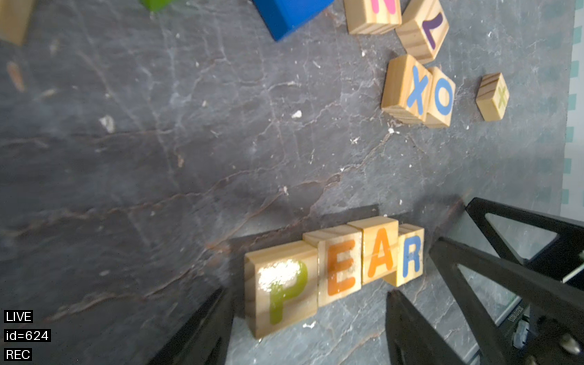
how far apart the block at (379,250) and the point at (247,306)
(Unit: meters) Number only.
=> 0.074
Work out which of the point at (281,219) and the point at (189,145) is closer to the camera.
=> point at (189,145)
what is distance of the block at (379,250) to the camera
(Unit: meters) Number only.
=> 0.128
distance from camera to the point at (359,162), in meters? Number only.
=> 0.135
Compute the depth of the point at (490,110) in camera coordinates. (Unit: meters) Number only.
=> 0.202
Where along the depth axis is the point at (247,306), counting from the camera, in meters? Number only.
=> 0.102
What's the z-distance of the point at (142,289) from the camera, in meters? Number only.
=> 0.086
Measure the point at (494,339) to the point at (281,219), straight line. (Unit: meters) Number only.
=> 0.136
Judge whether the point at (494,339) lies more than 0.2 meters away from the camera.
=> Nope.
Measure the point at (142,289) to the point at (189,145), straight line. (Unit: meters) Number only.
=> 0.051
